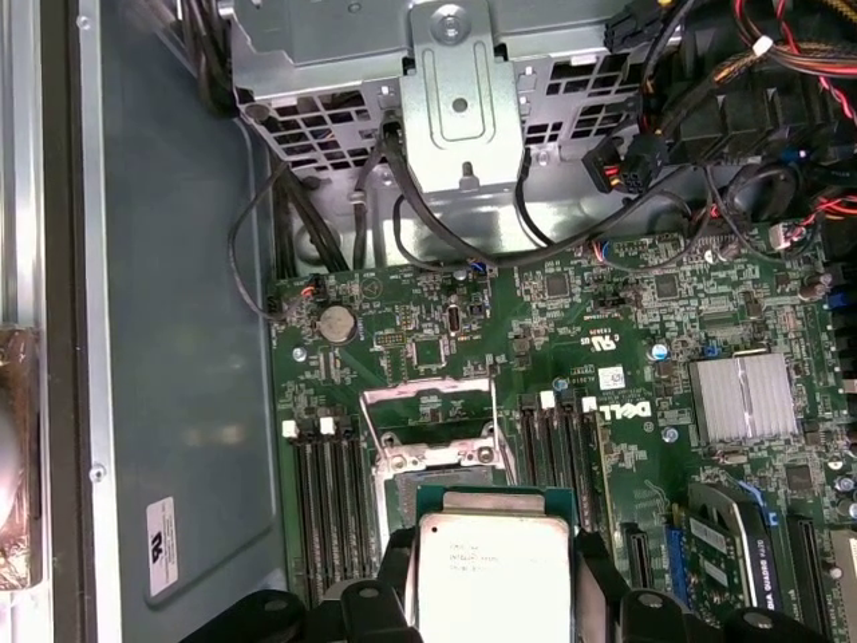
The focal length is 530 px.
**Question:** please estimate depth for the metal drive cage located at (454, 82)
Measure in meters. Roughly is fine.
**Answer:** 0.22 m or so.

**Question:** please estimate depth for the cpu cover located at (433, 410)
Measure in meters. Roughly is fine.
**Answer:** 0.29 m or so.

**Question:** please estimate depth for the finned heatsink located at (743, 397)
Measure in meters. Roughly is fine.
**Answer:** 0.27 m or so.

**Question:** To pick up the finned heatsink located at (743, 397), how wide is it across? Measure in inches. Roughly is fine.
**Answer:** Maybe 2 in.

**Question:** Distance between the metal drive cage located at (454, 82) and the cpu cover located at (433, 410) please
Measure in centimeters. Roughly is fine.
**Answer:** Just about 16 cm.

